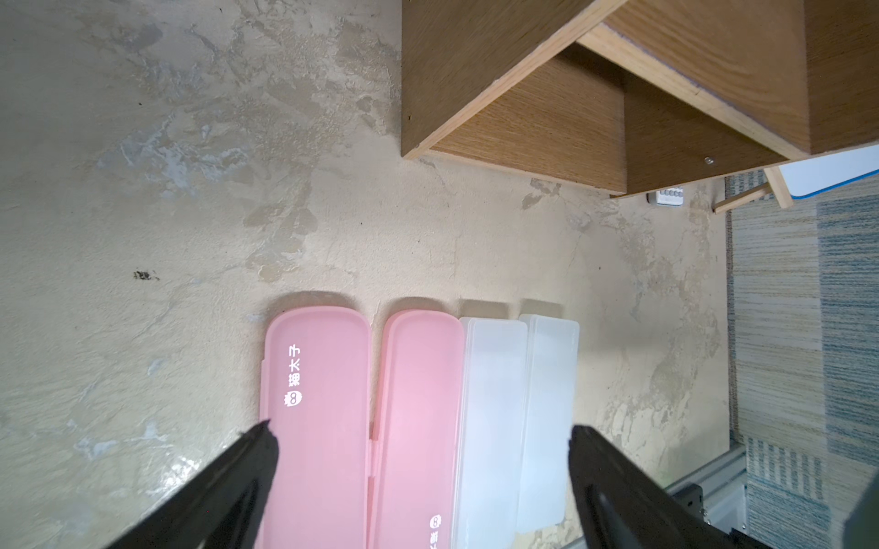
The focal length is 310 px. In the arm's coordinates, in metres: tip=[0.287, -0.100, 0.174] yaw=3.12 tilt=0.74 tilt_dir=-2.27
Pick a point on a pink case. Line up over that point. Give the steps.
Pink case: pixel (422, 346)
Where the gripper would land: (329, 358)
Offset right in the image: about 0.079 m
Offset up in the image: about 0.002 m
Image right, in the arm's axes = (cos(yaw), sin(yaw)) = (cos(3.12), sin(3.12)) = (-1.000, 0.022)
Image up, in the arm's axes = (-sin(yaw), cos(yaw)) = (-0.022, -1.000)
Move = offset right * image right + offset up * image up = 0.079 * (-1.000, 0.022) + 0.002 * (-0.022, -1.000) = (-0.079, 0.000) m
New position = tip + move = (0.287, -0.100) + (-0.079, 0.000) = (0.208, -0.100) m
Distance to move = sqrt((-0.079)^2 + 0.000^2) = 0.079 m
Lined up to begin with (within 0.02 m)? 0.079 >= 0.02, so no
